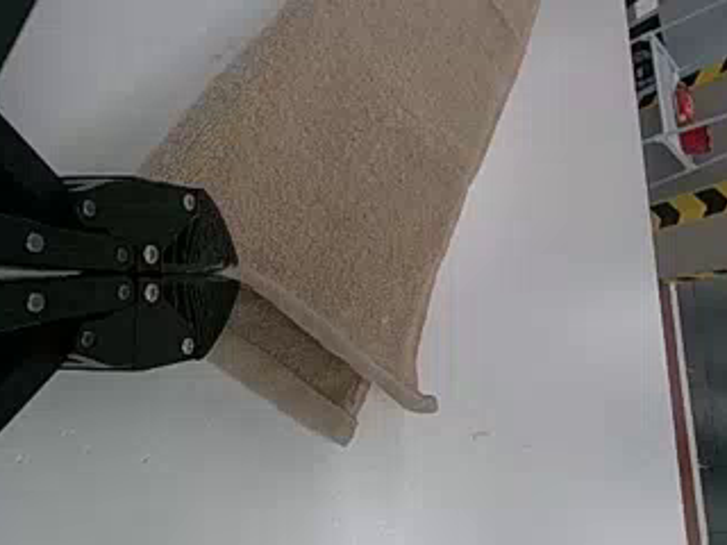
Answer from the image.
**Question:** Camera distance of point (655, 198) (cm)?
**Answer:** 216.7 cm

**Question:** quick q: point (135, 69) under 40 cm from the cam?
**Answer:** Yep

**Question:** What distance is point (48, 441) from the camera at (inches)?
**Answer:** 7.1 in

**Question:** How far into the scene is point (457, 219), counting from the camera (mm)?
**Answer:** 344 mm

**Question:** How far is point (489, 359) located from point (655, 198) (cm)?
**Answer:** 225.7 cm

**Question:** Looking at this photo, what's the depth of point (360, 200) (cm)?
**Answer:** 28.4 cm

